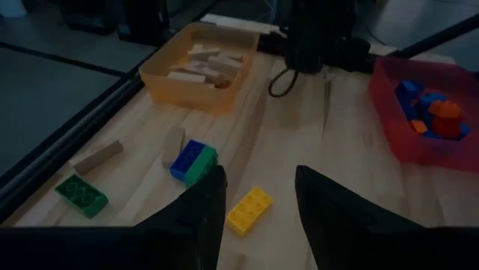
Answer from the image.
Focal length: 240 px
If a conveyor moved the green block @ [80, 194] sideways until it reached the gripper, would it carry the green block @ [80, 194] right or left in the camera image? right
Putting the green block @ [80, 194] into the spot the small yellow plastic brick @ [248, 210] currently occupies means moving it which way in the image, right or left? right
